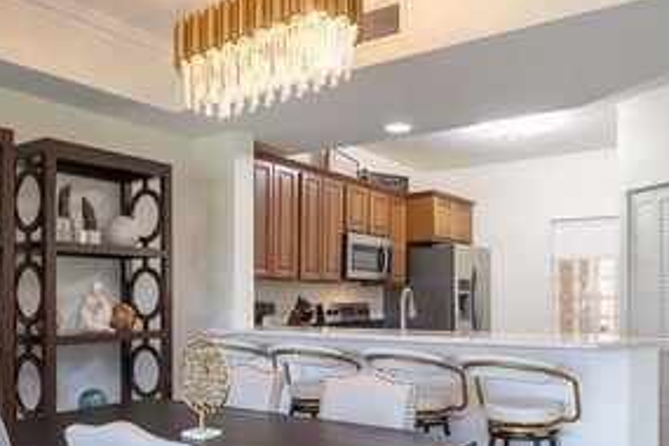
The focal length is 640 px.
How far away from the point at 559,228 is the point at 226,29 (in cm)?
513

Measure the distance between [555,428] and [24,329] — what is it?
2.71 m

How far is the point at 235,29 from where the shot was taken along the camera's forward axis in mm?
2370

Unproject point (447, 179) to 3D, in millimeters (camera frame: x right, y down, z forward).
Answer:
(1322, -462, 7501)

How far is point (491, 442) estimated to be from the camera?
294 centimetres

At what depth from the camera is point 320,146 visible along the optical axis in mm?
4805

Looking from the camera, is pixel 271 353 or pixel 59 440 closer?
pixel 59 440

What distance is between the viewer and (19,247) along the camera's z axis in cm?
336

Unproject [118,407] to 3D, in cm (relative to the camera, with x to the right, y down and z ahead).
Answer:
(-94, 81, 272)

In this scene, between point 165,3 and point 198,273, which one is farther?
point 198,273

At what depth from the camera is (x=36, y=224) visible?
3.40m

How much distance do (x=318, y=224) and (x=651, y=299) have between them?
2.66m

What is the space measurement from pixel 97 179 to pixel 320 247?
2.00 metres

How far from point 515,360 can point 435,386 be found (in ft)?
1.47

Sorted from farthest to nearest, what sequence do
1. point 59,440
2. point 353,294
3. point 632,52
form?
point 353,294, point 632,52, point 59,440

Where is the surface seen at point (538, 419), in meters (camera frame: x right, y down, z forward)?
(0.92, 0.88, 2.73)

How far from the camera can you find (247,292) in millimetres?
4380

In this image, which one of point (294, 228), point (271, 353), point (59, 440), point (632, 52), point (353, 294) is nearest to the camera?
point (59, 440)

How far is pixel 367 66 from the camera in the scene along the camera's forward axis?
317 cm

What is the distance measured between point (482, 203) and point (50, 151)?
4.97m

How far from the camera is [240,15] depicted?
2.36 metres

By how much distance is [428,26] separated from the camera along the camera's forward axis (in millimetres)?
2980

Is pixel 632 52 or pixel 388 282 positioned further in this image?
pixel 388 282
